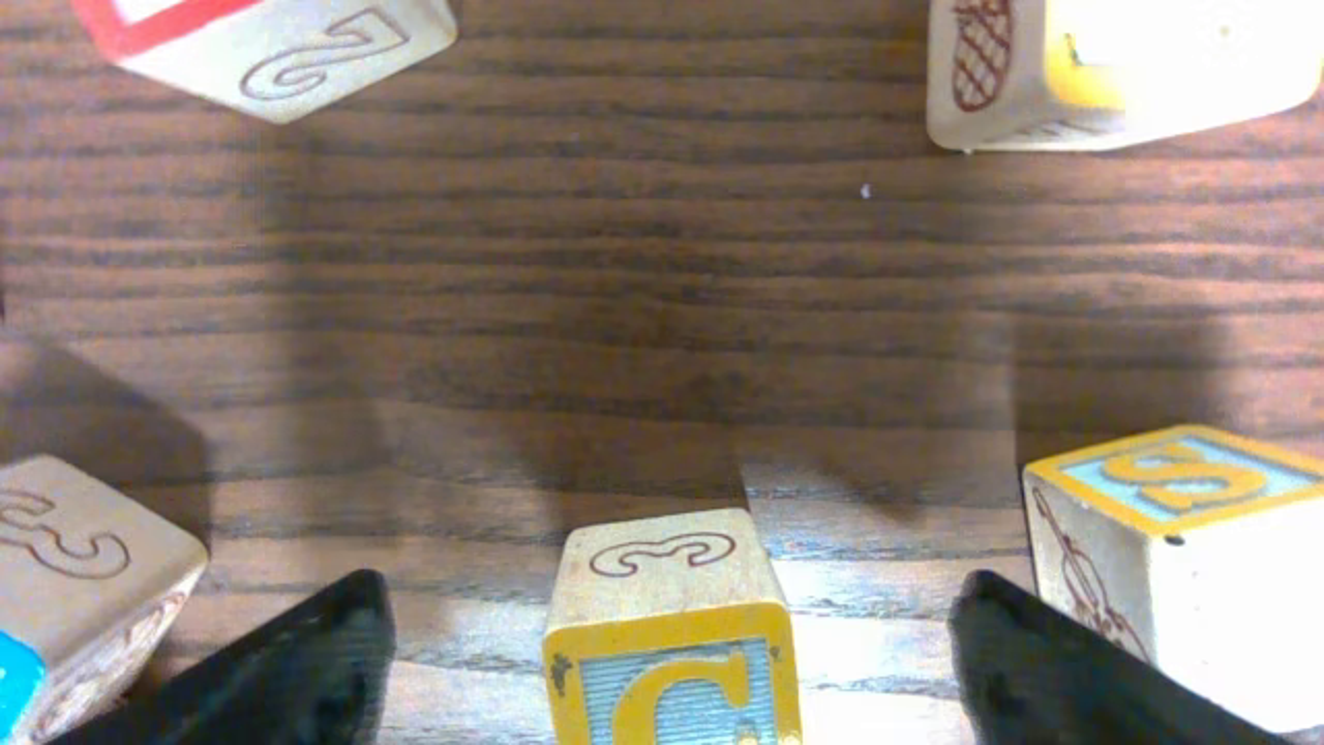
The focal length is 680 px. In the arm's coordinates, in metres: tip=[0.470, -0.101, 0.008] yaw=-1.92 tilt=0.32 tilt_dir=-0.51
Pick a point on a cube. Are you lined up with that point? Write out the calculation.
Cube: pixel (669, 652)
Going straight down, the gripper lands at: (660, 611)
Gap right in the image ~ 0.001 m
Gap up in the image ~ 0.004 m
Image right, in the arm's axes = (cos(yaw), sin(yaw)) = (cos(-1.92), sin(-1.92)) = (-0.342, -0.940)
Image up, in the arm's axes = (-sin(yaw), cos(yaw)) = (0.940, -0.342)
Move = gap right * image right + gap up * image up = 0.001 * (-0.342, -0.940) + 0.004 * (0.940, -0.342) = (0.003, -0.002) m
Goal = tip + move = (0.470, -0.101) + (0.003, -0.002) = (0.473, -0.103) m
Distance to move = sqrt(0.003**2 + (-0.002)**2) = 0.004 m
Lined up (within 0.02 m)? 0.004 < 0.02, so yes
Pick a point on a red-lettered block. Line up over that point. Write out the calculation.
Red-lettered block: pixel (274, 58)
Going straight down, the gripper lands at: (660, 611)
Gap right in the image ~ -0.045 m
Gap up in the image ~ 0.072 m
Image right, in the arm's axes = (cos(yaw), sin(yaw)) = (cos(-1.92), sin(-1.92)) = (-0.342, -0.940)
Image up, in the arm's axes = (-sin(yaw), cos(yaw)) = (0.940, -0.342)
Move = gap right * image right + gap up * image up = -0.045 * (-0.342, -0.940) + 0.072 * (0.940, -0.342) = (0.083, 0.018) m
Goal = tip + move = (0.470, -0.101) + (0.083, 0.018) = (0.553, -0.083) m
Distance to move = sqrt(0.083**2 + 0.018**2) = 0.085 m
Lined up before moving (within 0.02 m)? 0.085 >= 0.02, so no
